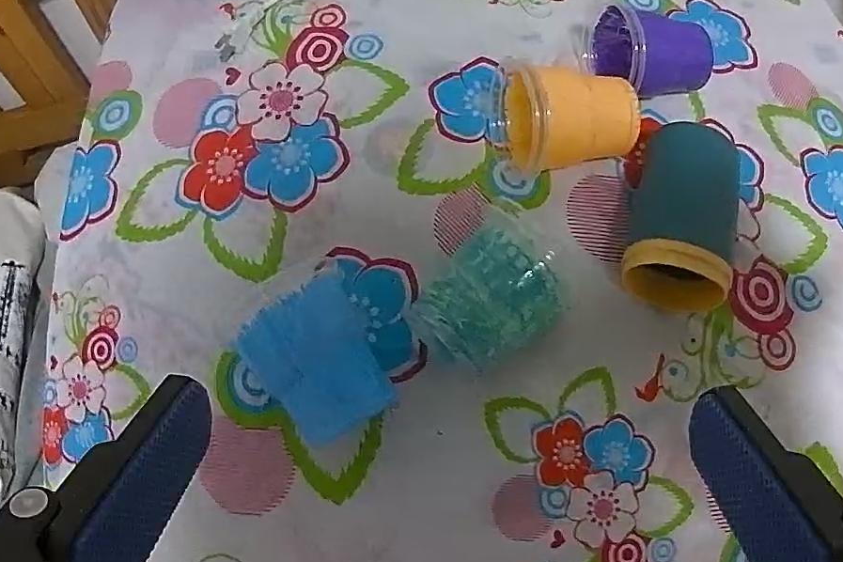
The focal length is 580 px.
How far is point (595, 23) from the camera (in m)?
0.450
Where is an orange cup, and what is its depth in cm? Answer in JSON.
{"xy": [563, 117], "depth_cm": 32.4}
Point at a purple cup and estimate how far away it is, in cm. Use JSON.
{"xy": [663, 54], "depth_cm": 36.3}
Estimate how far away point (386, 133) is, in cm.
39.6
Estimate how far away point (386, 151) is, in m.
0.390
